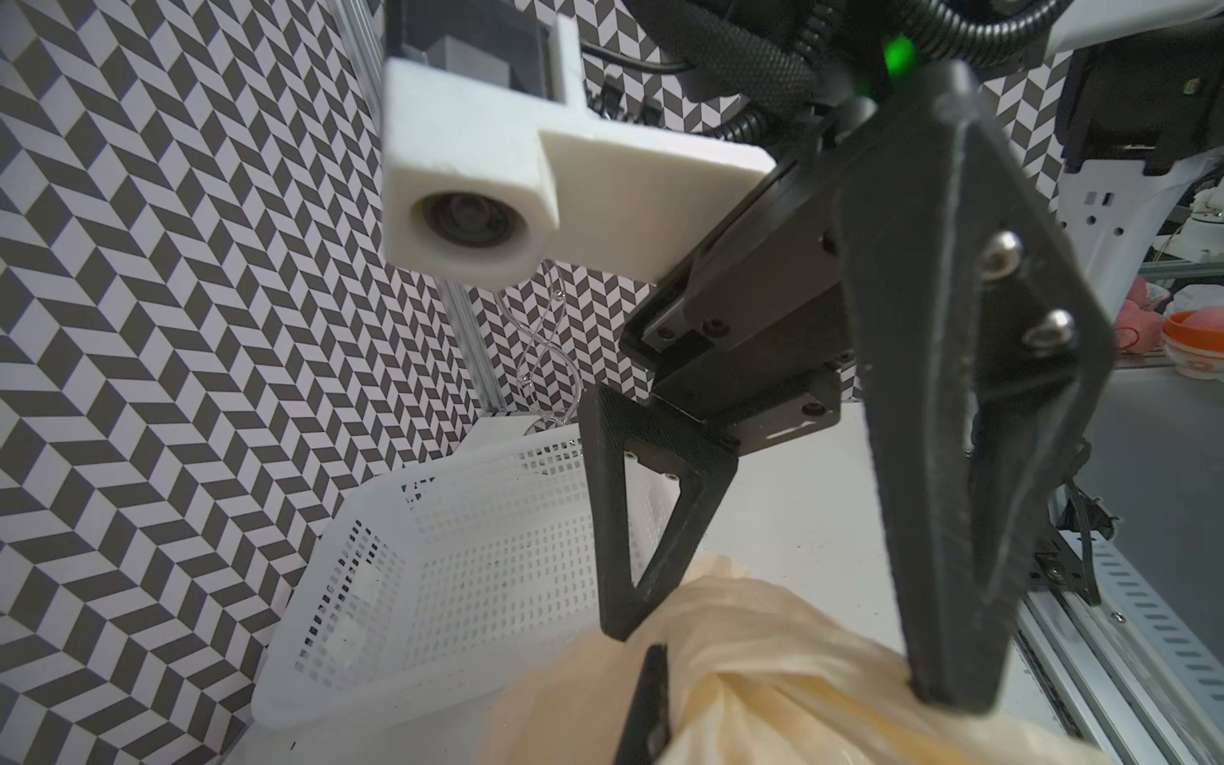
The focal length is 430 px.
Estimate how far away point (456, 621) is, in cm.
45.6
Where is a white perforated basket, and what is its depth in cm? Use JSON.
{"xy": [444, 591], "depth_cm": 48.6}
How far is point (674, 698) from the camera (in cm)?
7.5
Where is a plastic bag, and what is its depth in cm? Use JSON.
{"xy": [852, 715], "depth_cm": 7.2}
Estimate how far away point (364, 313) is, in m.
0.562
